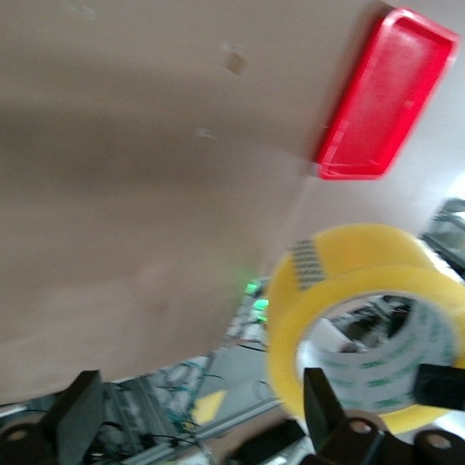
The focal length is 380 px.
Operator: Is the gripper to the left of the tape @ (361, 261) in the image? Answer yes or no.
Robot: Yes
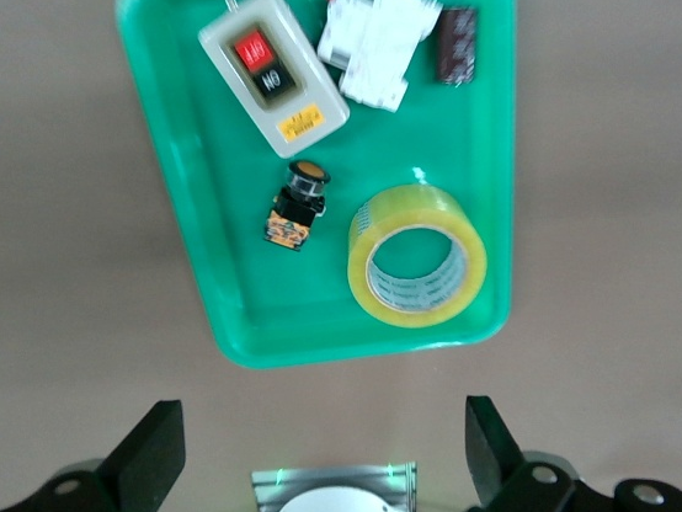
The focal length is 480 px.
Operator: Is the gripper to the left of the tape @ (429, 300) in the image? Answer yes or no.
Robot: Yes
